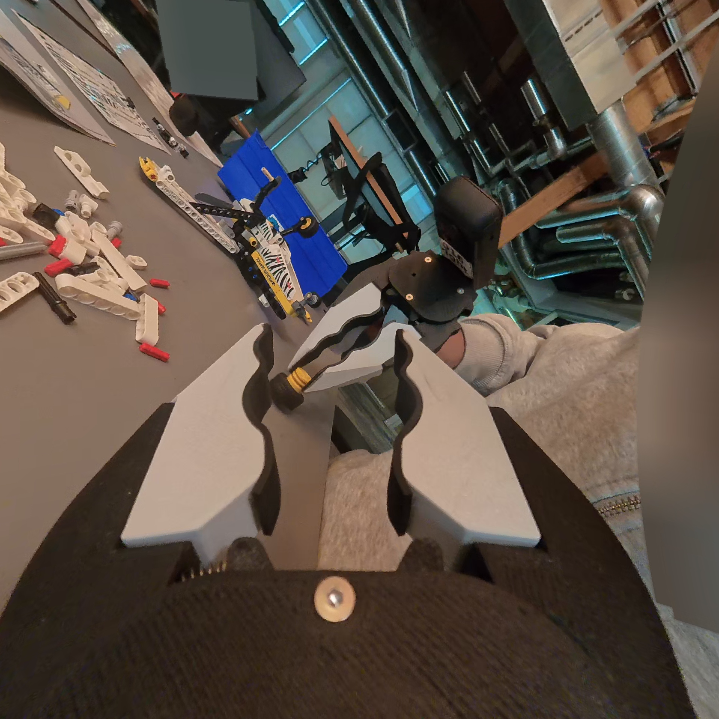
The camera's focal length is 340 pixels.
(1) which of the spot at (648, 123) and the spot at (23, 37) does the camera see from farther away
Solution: the spot at (648, 123)
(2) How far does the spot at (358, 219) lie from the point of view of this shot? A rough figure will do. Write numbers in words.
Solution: two hundred fifty centimetres
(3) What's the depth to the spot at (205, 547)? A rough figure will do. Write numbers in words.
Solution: six centimetres
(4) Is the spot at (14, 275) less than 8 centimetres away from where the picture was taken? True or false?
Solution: false
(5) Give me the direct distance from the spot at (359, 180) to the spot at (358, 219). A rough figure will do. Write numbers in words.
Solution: seventy-five centimetres
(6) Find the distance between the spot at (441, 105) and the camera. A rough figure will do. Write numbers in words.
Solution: four hundred thirty-seven centimetres
